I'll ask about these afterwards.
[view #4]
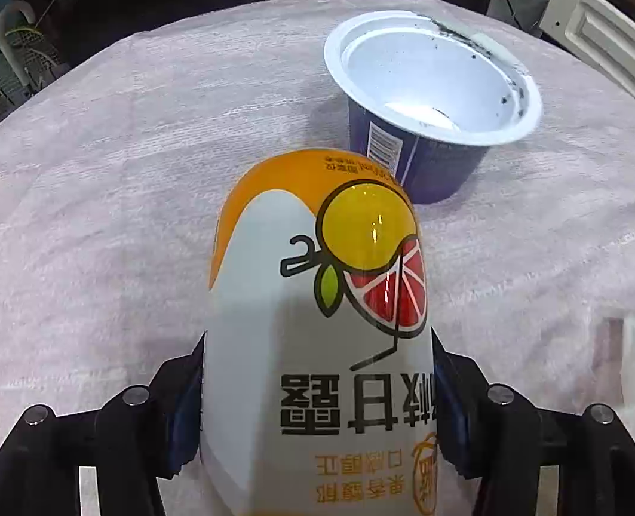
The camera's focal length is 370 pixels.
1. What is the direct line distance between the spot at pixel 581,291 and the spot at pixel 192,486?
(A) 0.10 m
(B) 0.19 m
(B)
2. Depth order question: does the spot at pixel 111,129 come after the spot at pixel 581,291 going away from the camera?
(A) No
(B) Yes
(B)
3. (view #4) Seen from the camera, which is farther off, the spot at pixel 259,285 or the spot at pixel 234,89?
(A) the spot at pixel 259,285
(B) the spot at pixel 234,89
(B)
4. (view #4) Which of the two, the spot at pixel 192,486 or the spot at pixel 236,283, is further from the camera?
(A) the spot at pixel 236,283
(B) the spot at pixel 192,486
(B)
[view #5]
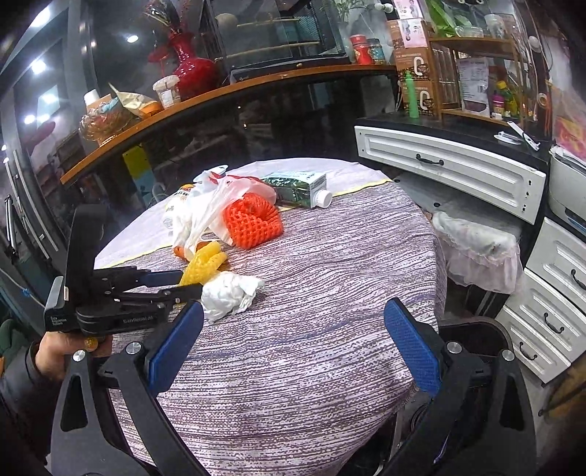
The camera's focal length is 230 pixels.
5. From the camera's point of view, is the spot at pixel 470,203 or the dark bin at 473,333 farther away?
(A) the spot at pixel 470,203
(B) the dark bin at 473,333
(A)
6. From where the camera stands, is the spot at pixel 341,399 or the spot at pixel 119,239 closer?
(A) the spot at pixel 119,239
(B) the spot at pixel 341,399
(B)
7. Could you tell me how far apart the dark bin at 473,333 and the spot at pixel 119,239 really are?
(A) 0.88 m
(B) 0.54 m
(A)
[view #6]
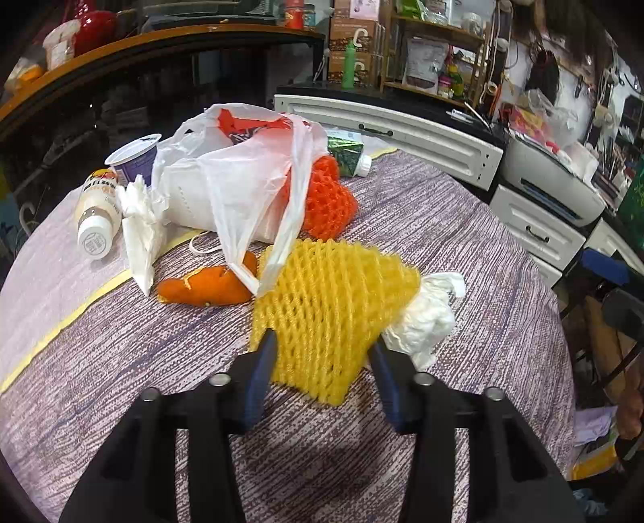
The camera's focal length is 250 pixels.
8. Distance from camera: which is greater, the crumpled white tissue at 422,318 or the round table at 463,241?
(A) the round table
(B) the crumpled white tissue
(A)
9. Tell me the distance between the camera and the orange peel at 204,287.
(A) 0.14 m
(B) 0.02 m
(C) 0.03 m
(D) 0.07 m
(A)
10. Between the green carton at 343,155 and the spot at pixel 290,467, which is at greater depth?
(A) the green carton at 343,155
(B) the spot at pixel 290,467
(A)
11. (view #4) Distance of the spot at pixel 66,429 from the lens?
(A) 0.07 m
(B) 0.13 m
(A)
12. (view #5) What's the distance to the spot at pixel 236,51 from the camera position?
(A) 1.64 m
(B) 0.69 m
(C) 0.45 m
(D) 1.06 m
(B)
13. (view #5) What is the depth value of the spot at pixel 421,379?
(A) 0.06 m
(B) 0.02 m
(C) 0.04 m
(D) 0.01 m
(A)
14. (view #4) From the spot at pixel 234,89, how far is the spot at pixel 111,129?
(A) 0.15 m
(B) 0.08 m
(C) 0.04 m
(B)
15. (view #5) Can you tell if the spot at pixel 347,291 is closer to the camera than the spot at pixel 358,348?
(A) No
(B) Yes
(A)
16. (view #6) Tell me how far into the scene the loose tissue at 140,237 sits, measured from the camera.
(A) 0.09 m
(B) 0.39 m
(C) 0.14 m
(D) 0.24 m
(C)
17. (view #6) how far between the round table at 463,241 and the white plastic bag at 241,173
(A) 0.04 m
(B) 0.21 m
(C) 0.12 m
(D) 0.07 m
(B)
